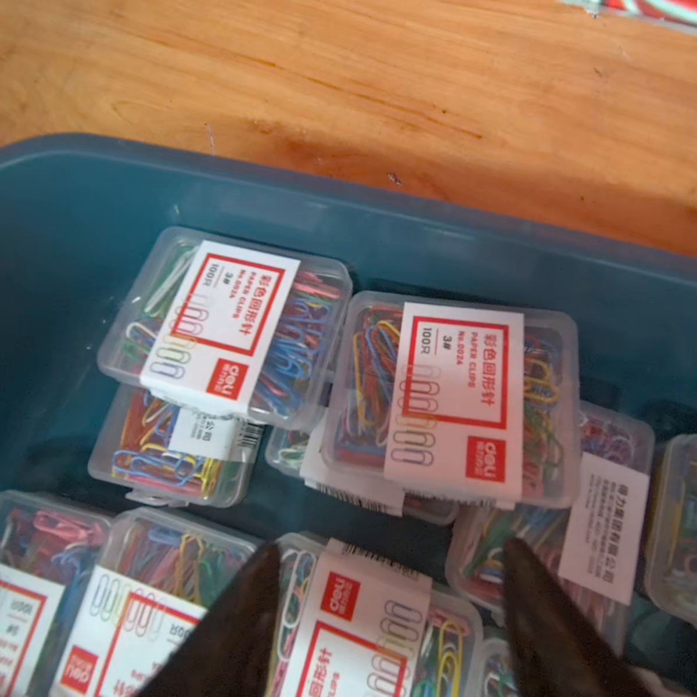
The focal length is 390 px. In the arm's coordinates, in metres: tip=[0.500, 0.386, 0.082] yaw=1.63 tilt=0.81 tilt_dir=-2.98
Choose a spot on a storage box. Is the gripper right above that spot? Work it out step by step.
Storage box: at (28, 198)
Spot straight below the gripper: (409, 538)
Error right in the image ~ -0.121 m
Error up in the image ~ 0.098 m
Image right, in the arm's axes = (cos(yaw), sin(yaw)) = (cos(1.63), sin(1.63)) = (-0.059, 0.998)
Image up, in the arm's axes = (-sin(yaw), cos(yaw)) = (-0.998, -0.059)
Move = error right * image right + error up * image up = -0.121 * (-0.059, 0.998) + 0.098 * (-0.998, -0.059) = (-0.091, -0.127) m
New position = tip + move = (0.500, 0.386) + (-0.091, -0.127) = (0.409, 0.259) m
Length of the move = sqrt((-0.091)**2 + (-0.127)**2) = 0.156 m
Lined up (within 0.02 m)? 0.156 >= 0.02, so no
